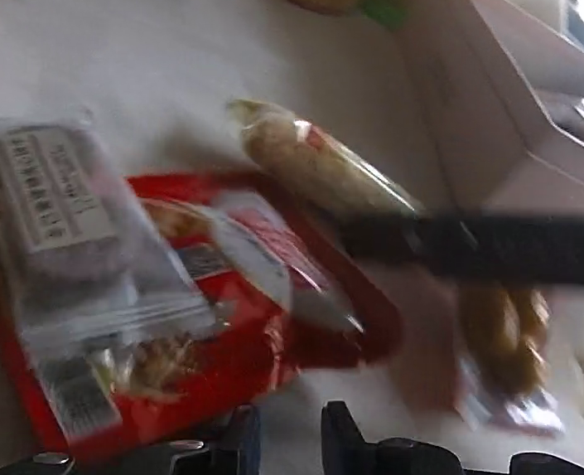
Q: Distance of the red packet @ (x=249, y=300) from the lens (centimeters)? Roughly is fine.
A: 17 cm
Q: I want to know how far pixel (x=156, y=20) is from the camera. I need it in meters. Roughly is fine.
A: 0.30 m
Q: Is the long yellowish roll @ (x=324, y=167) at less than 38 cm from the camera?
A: yes
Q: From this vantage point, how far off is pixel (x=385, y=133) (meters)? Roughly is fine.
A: 0.33 m
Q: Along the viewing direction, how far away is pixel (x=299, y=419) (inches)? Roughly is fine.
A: 7 in
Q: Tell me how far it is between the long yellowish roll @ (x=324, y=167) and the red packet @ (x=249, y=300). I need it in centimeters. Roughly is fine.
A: 7 cm
